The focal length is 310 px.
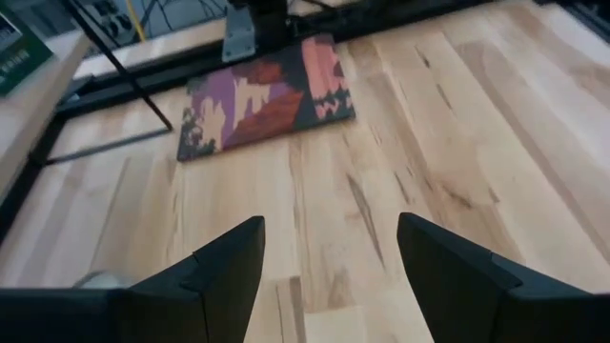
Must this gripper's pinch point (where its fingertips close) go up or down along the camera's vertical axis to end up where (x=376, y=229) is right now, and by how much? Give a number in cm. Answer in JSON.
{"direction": "down", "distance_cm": 2.8}

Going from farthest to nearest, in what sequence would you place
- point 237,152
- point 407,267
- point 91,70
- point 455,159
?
point 91,70 → point 237,152 → point 455,159 → point 407,267

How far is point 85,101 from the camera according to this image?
0.481m

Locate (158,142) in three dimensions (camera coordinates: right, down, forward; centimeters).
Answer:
(-19.6, -4.2, 40.5)

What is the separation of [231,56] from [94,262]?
30.9 cm

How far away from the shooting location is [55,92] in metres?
0.250

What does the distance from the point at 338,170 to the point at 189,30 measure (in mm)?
451

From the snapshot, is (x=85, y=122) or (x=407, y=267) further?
(x=85, y=122)

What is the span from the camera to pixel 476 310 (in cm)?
6.6

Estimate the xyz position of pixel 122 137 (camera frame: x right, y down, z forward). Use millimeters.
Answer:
(-259, -52, 430)

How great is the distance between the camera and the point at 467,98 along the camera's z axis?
1.081 feet

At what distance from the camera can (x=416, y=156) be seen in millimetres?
302

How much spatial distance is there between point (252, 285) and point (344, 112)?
282 millimetres

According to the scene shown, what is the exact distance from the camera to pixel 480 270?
2.57 inches

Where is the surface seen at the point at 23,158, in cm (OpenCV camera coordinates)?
(-19.8, -1.1, 21.3)

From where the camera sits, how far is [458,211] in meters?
0.260

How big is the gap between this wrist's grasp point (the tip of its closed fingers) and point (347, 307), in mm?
153

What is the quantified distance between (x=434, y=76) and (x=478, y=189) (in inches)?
6.18

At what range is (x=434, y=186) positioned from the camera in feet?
0.915

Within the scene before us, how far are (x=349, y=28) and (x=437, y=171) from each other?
0.255 m

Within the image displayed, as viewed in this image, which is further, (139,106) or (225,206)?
(139,106)

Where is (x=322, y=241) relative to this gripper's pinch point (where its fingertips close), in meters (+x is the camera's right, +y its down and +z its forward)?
(0.003, 0.040, 0.163)

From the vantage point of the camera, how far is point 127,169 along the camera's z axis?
1.277 feet

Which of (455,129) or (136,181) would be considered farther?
(136,181)

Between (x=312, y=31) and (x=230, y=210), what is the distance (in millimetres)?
281

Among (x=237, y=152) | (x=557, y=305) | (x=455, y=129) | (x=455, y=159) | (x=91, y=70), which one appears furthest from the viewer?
(x=91, y=70)

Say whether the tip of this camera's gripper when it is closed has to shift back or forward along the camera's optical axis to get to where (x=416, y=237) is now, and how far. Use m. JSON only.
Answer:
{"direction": "back", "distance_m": 0.018}
